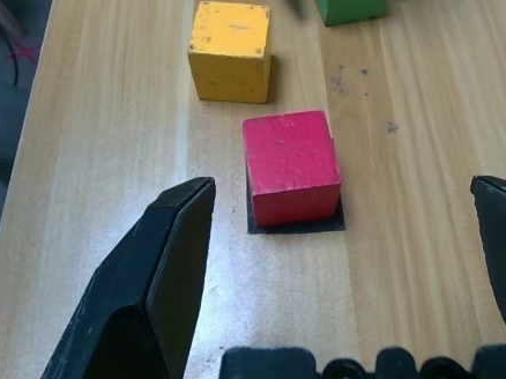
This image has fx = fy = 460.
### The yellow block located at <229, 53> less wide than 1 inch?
No.

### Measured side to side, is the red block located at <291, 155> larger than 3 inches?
No.

